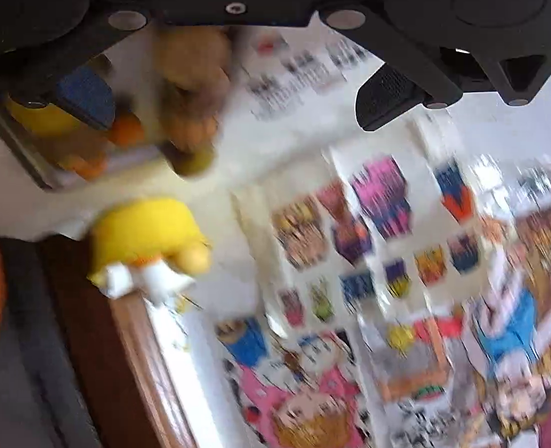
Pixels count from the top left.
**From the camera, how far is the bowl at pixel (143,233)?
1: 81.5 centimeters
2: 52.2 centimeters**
2

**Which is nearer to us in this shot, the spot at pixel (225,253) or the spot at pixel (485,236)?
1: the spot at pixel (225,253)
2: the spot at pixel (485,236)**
2

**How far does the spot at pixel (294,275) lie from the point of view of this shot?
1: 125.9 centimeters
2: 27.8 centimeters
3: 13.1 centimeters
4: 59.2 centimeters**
4

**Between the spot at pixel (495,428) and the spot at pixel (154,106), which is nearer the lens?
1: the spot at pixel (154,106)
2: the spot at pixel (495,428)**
1

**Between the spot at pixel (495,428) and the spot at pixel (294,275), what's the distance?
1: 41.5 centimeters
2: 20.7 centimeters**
1

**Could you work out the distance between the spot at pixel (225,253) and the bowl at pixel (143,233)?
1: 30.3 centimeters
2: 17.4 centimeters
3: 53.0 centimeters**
2

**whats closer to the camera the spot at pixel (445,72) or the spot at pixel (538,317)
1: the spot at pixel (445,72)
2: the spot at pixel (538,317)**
1

